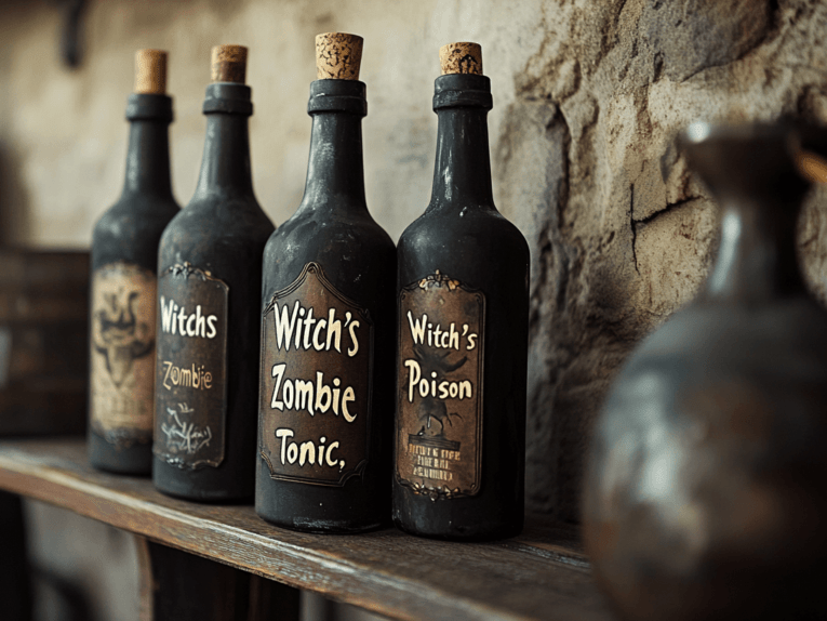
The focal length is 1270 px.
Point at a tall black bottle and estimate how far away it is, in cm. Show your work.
Position in the image: (330, 330)
Endpoints: (321, 529), (338, 34)
Apparent size = √((338 - 321)² + (529 - 34)²) = 495 px
True size ≈ 29.5 cm
Distance = focal length · true size / apparent size = 1270 · 29.5 / 495 = 75.7 cm
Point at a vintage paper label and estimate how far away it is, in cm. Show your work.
Position in the image: (440, 387)
Endpoints: (440, 275), (440, 496)
Apparent size = 496 - 275 = 221 px
True size ≈ 12.8 cm
Distance = focal length · true size / apparent size = 1270 · 12.8 / 221 = 73.6 cm
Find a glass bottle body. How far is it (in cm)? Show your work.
Position in the image: (459, 340)
Endpoints: (459, 536), (463, 75)
Apparent size = √((463 - 459)² + (536 - 75)²) = 461 px
True size ≈ 26.7 cm
Distance = focal length · true size / apparent size = 1270 · 26.7 / 461 = 73.6 cm
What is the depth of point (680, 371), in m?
0.583
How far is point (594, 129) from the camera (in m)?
0.825
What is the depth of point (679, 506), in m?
0.568
